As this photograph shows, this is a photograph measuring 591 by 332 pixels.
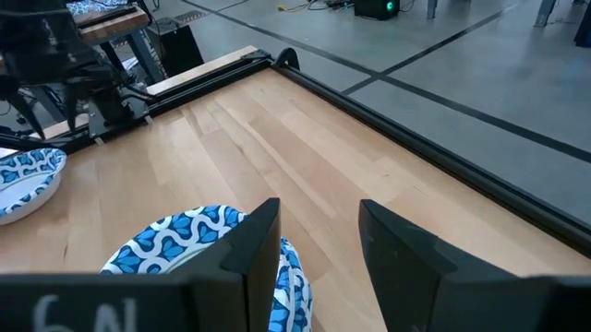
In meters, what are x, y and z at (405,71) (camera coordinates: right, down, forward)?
(0.951, -0.818, 2.568)

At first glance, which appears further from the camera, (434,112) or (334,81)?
(334,81)

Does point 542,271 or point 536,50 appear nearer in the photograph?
point 542,271

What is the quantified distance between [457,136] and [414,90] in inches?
25.43

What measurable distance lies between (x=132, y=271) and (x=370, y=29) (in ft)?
12.373

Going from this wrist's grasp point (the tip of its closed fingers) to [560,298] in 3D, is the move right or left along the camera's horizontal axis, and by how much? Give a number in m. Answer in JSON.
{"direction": "right", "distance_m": 0.021}

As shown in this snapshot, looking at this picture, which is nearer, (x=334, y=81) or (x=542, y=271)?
(x=542, y=271)

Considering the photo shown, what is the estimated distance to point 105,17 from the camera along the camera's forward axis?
1.503m

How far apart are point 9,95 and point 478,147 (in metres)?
1.939

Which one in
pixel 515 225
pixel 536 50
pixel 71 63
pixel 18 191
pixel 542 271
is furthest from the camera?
pixel 536 50

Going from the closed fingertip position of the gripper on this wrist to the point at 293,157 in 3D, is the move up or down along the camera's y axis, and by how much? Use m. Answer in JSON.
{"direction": "up", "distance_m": 0.033}

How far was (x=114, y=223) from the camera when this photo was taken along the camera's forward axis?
0.441m

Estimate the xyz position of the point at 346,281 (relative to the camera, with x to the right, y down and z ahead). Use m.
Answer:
(0.053, 0.121, 0.310)

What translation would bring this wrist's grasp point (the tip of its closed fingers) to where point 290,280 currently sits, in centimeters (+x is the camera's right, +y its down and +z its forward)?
(-1.5, 7.3, 12.7)

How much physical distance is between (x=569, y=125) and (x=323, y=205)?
2025 millimetres

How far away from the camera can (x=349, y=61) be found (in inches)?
113.01

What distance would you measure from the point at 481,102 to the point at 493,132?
35.7cm

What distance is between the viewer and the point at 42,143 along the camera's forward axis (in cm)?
58.5

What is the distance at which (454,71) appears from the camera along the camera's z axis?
94.89 inches

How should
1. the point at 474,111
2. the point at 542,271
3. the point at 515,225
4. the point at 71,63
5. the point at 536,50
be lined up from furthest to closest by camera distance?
the point at 536,50 > the point at 474,111 > the point at 71,63 > the point at 515,225 > the point at 542,271

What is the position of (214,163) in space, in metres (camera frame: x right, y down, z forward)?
(-0.139, -0.004, 0.510)

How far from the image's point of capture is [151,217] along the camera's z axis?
43.8 centimetres

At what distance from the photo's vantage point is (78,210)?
478 mm

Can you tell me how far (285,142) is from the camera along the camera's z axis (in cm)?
52.0

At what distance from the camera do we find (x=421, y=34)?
10.046ft

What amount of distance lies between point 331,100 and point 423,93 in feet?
6.361

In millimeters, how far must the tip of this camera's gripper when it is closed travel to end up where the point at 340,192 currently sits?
310
